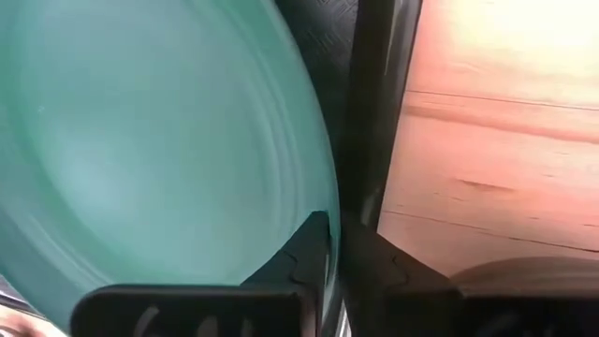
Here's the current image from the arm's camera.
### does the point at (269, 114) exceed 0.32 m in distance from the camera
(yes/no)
no

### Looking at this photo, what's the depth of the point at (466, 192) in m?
0.131

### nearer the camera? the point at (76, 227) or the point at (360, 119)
point at (360, 119)

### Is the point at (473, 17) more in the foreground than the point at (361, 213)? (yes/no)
yes

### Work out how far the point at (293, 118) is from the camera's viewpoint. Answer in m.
0.131

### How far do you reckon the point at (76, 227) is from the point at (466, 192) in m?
0.233

